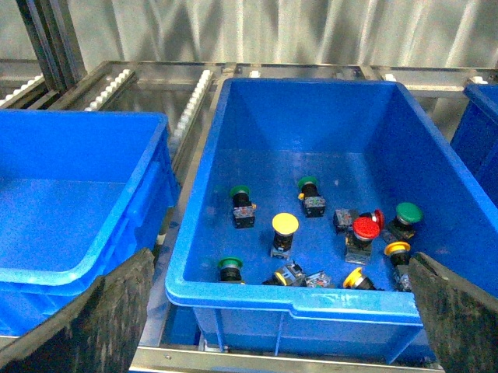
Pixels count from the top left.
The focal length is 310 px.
Would the test x < width / 2 evaluate to true for the red button at (364, 228)? -> no
In the camera image, with column numbers increasing leftward, does the yellow button at (285, 224) have a smaller or larger column number than the gripper? -> smaller
If the red button at (364, 228) swapped spots with whatever lies at the centre of the frame, would the red button at (364, 228) head left or right? -> left
